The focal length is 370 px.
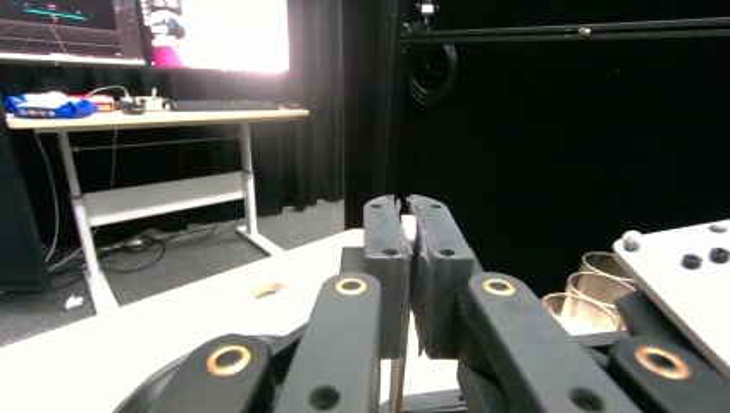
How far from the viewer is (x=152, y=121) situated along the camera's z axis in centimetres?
123.7

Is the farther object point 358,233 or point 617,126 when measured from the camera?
point 617,126

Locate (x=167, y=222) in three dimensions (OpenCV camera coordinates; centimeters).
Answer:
(-107.6, 8.6, 202.8)

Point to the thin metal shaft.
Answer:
(396, 379)

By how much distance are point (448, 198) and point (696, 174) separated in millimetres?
770

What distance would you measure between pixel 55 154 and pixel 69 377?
61.72 inches

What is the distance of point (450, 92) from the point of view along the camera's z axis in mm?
1428

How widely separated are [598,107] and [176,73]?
1.695 metres

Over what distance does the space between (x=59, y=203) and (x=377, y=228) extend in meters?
1.971

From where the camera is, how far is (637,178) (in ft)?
3.375

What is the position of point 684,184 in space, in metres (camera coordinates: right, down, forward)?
(0.828, -0.058, 0.960)

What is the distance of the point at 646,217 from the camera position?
3.382 feet

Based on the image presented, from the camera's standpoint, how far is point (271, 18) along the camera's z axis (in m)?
1.719

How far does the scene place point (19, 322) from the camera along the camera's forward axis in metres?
1.324

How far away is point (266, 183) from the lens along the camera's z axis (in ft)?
7.605

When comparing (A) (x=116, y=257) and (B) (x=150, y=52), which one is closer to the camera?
(B) (x=150, y=52)

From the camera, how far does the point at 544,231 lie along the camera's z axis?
4.081ft
